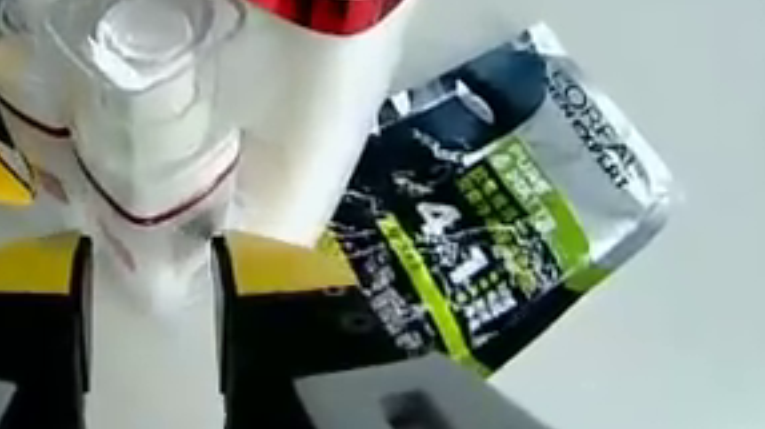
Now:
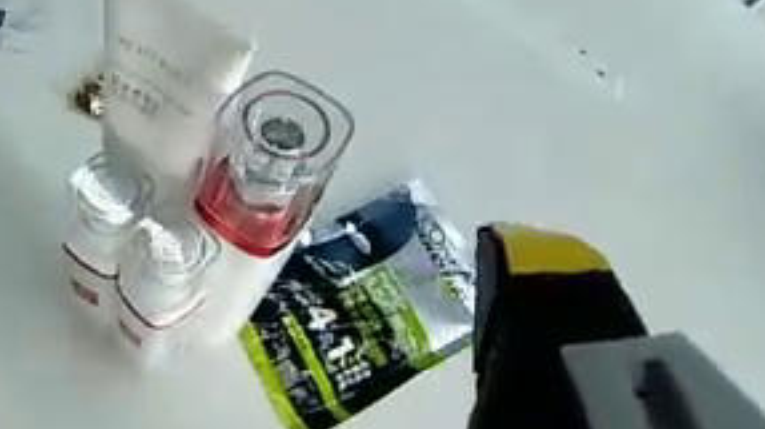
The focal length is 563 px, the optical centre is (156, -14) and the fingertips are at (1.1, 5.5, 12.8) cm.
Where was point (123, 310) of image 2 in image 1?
[94, 199]
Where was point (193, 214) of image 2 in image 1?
out of view
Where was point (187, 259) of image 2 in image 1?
[180, 45]
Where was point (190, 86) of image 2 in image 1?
out of view
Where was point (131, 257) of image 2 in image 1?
[85, 77]
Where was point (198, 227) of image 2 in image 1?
out of view
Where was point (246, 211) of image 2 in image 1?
out of view
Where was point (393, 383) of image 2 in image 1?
[546, 315]
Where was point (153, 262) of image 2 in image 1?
[118, 70]
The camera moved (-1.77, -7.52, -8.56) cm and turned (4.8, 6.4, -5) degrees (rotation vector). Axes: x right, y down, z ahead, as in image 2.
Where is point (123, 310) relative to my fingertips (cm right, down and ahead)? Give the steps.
Match in image 1: (94, 199)
Lens distortion: large, but it mostly cancels out here
Without the rotation = (94, 199) rotated by (-4.8, -6.4, 5) degrees = (4, 251)
Disparity in x = 4 - 123 = -119 px
Pixels from centre = 4 - 156 = -152 px
Depth = (focal length * move right - pixels from centre * move ahead) / disparity = (563 * (-1.77) - (-152) * (-8.56)) / (-119) = (-996.51 - 1301.12) / (-119) = -2297.63 / (-119) = 19.3 cm
Right of the camera ~ -1.3 cm
Down from the camera ~ 12.6 cm
Offset = (right, down, depth) - fingertips = (-1.3, 12.6, 19.3) - (1.1, 5.5, 12.8) = (-2.4, 7.1, 6.5) cm
Is that point where the fingertips would close? no
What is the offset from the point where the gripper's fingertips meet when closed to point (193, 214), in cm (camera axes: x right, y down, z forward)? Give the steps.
Match in image 1: out of view, so can't triangulate
Depth ~ 18.5 cm
Right of the camera ~ 1.3 cm
Down from the camera ~ 8.0 cm
Offset = (right, down, depth) - fingertips = (1.3, 8.0, 18.5) - (1.1, 5.5, 12.8) = (0.2, 2.5, 5.7) cm
Is that point where the fingertips would close? no
